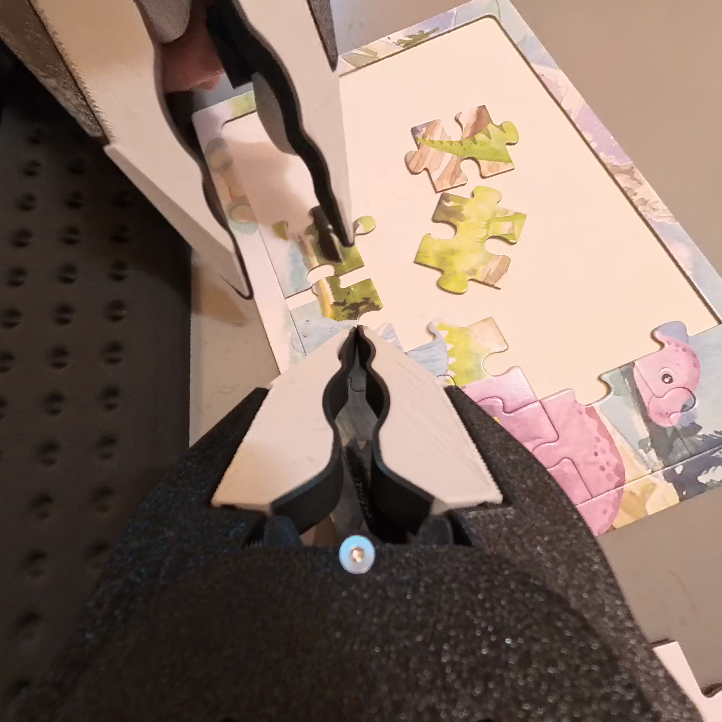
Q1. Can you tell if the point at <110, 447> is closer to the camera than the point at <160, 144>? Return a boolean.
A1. False

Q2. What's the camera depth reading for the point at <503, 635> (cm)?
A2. 4.3 centimeters.

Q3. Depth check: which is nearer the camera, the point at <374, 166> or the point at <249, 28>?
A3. The point at <249, 28>.

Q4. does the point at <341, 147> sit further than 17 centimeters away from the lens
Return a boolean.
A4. False

